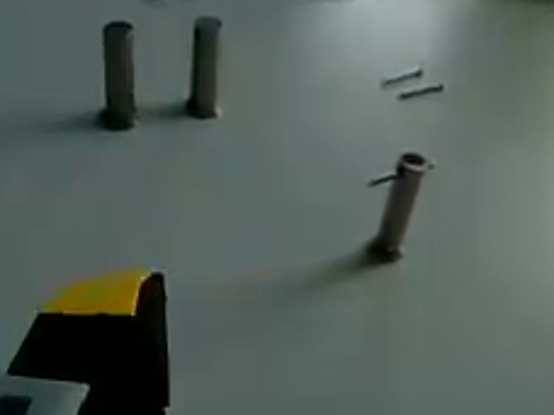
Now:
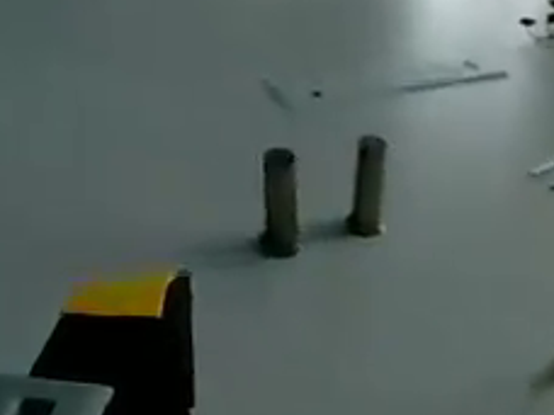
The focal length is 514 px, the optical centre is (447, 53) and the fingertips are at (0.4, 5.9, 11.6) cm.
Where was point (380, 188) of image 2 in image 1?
[215, 70]
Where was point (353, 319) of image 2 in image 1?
[171, 190]
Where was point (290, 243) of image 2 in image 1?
[126, 117]
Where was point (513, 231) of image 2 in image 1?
[350, 128]
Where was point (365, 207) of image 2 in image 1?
[203, 89]
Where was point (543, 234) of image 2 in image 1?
[377, 133]
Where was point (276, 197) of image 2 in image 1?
[115, 71]
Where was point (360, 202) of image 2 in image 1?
[198, 84]
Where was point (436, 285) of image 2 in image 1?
[258, 167]
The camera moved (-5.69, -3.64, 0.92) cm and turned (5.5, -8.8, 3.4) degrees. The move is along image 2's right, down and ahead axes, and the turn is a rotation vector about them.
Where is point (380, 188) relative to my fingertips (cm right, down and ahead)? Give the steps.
In image 1: (215, 70)
Lens distortion: too large to triangulate
Estimated depth ~ 31.0 cm
Right of the camera ~ -4.2 cm
Down from the camera ~ 8.4 cm
Offset = (right, down, depth) - fingertips = (-4.2, 8.4, 31.0) - (0.4, 5.9, 11.6) = (-4.6, 2.5, 19.4) cm
Is that point where the fingertips would close? no
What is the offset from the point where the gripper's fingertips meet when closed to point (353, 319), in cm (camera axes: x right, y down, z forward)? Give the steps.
In image 1: (171, 190)
Lens distortion: too large to triangulate
Estimated depth ~ 24.8 cm
Right of the camera ~ -5.1 cm
Down from the camera ~ 14.4 cm
Offset = (right, down, depth) - fingertips = (-5.1, 14.4, 24.8) - (0.4, 5.9, 11.6) = (-5.5, 8.5, 13.2) cm
Is that point where the fingertips would close? no
